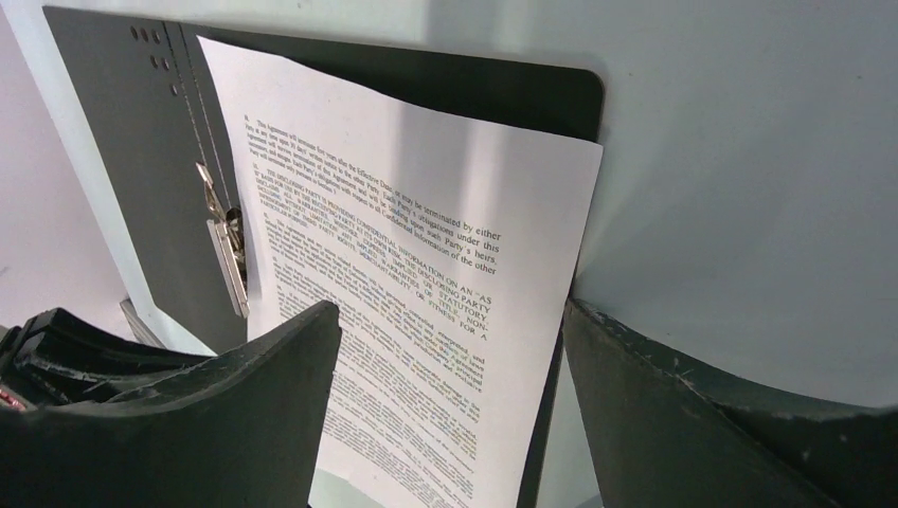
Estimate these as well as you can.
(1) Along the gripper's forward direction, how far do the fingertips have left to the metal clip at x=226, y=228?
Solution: 11 centimeters
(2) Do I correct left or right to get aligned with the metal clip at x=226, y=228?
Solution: left
